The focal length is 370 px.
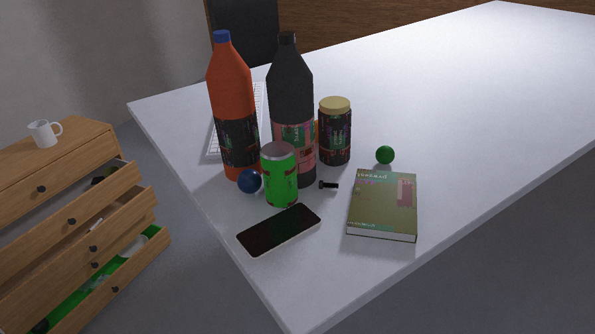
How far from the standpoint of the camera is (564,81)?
1.150 metres

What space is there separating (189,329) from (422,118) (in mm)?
1253

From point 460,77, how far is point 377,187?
0.684m

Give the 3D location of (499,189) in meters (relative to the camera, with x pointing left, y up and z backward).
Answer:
(-0.408, -0.045, -0.756)

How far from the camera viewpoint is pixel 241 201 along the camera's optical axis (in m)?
0.770

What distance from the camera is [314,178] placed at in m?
0.805

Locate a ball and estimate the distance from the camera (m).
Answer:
(249, 181), 0.755 m

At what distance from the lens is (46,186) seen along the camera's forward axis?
1454mm

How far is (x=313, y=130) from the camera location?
2.425 feet

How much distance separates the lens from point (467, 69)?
1275 millimetres

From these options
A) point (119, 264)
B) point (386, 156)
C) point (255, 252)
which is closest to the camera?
point (255, 252)

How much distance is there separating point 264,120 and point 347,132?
0.324 meters

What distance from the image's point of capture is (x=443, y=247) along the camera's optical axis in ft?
2.179

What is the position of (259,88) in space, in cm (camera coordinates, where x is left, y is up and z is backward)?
(12.2, 25.1, -119.7)

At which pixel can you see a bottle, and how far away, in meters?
(293, 106), 0.680 meters

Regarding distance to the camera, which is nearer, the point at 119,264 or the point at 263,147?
the point at 263,147

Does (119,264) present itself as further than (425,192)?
Yes

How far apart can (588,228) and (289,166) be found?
1.934 metres

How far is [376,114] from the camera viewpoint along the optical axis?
3.421 feet
